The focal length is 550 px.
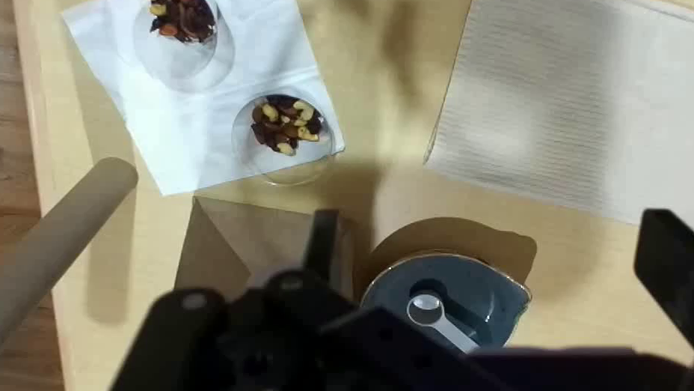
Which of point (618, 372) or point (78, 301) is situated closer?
point (618, 372)

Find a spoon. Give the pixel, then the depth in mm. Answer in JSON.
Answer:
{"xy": [443, 325], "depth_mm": 630}

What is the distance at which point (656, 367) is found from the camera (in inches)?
3.58

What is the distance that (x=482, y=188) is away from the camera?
22.70 inches

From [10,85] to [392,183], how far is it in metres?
1.22

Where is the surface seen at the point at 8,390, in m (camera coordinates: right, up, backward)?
(-1.111, -0.642, -1.932)

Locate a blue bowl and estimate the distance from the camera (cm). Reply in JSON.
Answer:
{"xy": [484, 294], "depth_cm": 62.9}

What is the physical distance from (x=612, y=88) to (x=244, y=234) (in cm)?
39.2

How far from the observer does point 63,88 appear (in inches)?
21.41

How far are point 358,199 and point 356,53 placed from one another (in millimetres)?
159

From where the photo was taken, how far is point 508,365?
3.69 inches

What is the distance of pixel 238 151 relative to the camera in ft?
1.86

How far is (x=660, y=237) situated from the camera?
0.464 feet

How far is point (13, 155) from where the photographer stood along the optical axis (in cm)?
149.2

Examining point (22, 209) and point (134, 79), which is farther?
point (22, 209)

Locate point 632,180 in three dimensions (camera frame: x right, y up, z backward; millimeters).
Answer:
(303, 15, -561)

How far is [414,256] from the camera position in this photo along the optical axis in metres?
0.61

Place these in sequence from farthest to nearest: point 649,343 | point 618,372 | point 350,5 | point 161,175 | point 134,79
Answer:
1. point 649,343
2. point 161,175
3. point 134,79
4. point 350,5
5. point 618,372

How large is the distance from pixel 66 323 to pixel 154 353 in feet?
2.23
